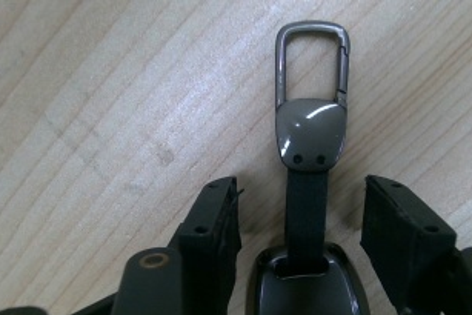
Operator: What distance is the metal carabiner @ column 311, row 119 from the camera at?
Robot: 8.3 centimeters
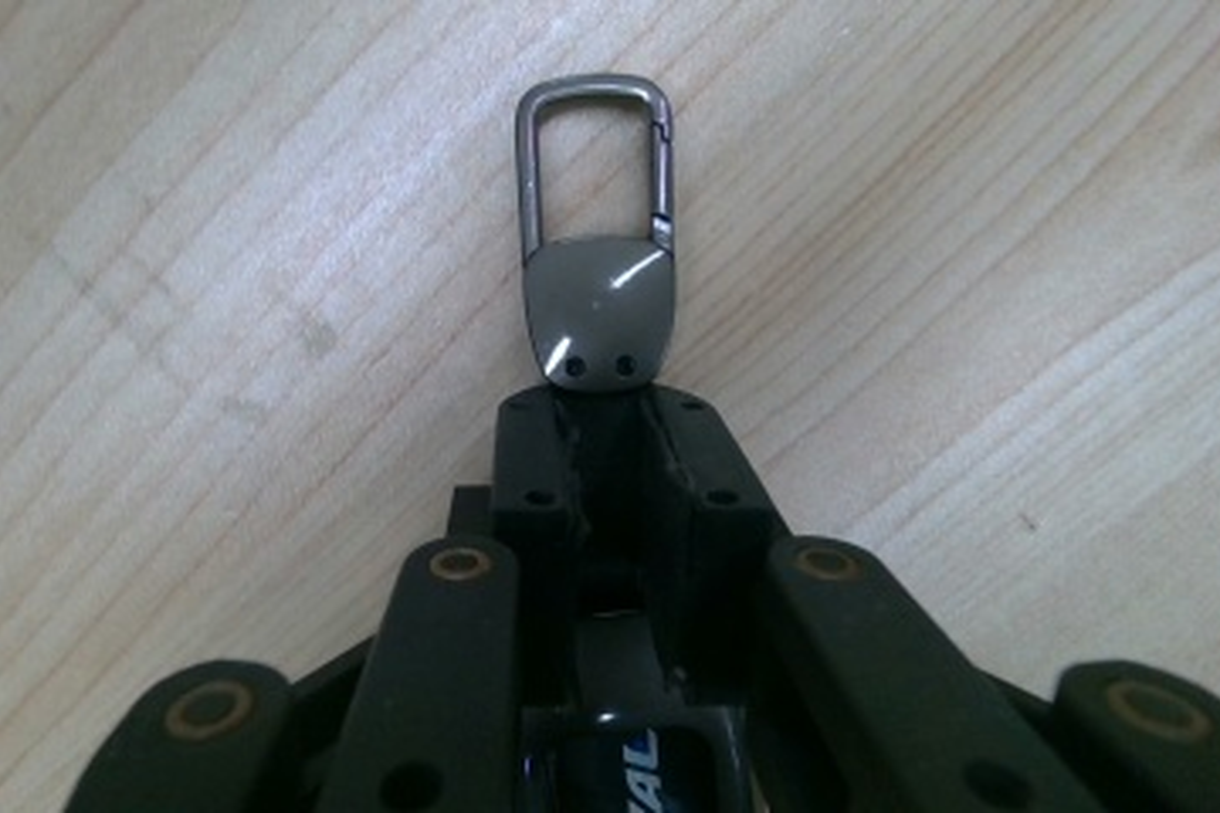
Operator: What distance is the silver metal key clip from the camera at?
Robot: 8.6 centimeters
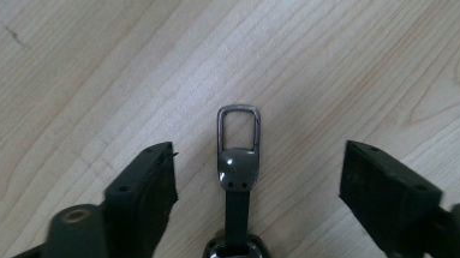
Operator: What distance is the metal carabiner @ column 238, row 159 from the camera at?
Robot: 12.4 centimeters
